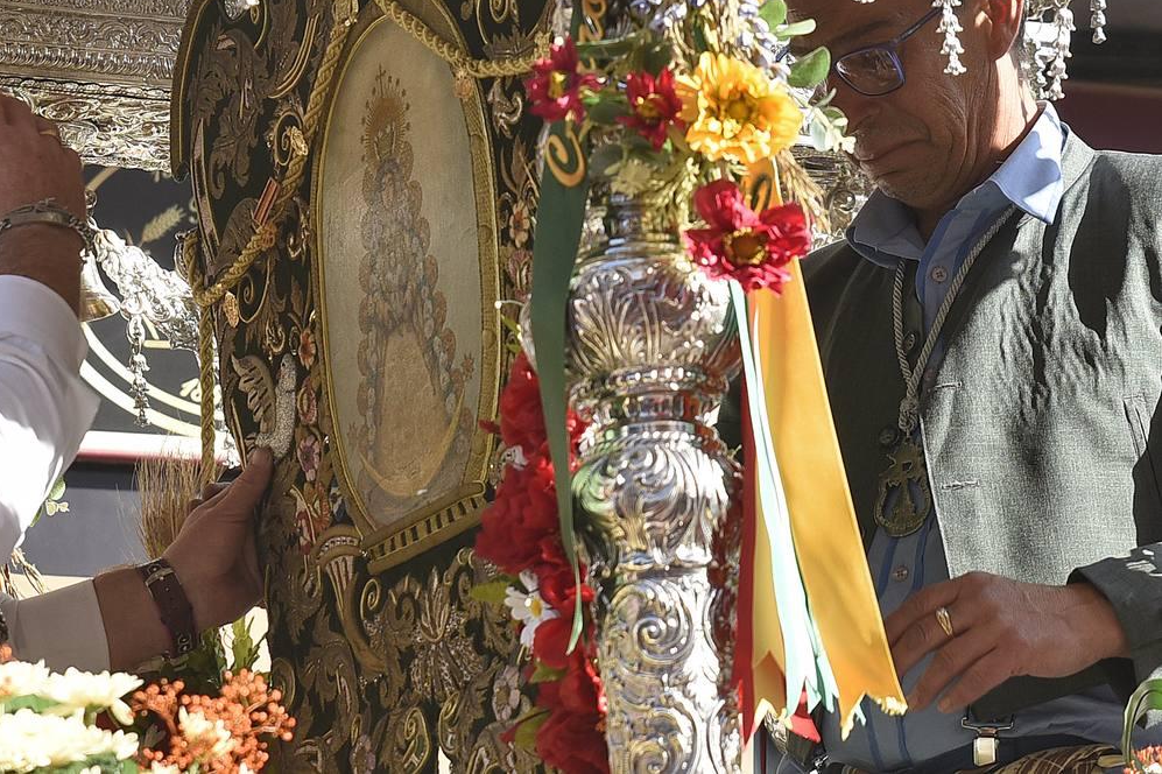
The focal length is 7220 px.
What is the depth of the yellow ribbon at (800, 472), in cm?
395.8
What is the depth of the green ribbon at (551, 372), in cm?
394.4
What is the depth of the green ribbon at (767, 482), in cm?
391.9
